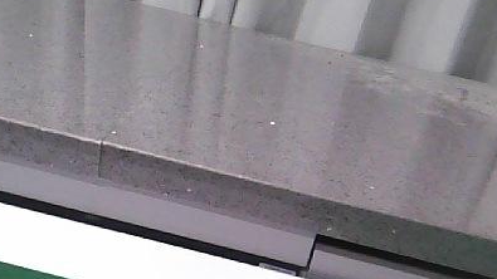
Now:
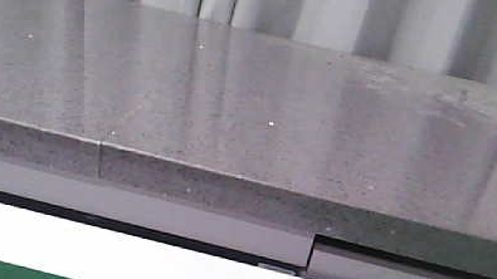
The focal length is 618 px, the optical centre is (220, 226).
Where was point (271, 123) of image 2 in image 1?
[272, 123]
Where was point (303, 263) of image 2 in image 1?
[304, 263]
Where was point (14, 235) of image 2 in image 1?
[14, 235]
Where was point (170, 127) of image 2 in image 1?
[170, 127]
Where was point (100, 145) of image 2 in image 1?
[100, 144]
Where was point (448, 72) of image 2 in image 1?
[450, 72]
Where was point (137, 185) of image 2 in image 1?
[138, 185]
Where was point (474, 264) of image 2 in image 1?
[476, 264]
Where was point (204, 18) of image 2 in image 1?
[205, 17]
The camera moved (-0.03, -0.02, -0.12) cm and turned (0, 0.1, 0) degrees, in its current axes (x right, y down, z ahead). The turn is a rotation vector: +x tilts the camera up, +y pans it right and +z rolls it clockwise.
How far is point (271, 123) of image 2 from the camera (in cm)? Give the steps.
Match in image 1: (272, 123)
Lens distortion: small
Corrected for the turn = (272, 123) rotated by (0, -0.1, 0) degrees = (271, 123)
Shift in x = 271 - 271 = 0 px, too small to triangulate
Depth by eye ≈ 71.6 cm
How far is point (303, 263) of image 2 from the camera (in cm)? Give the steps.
Match in image 1: (304, 263)
Lens distortion: small
Corrected for the turn = (304, 263) rotated by (0, -0.1, 0) degrees = (303, 263)
Shift in x = 303 - 303 = 0 px, too small to triangulate
Depth by eye ≈ 62.3 cm
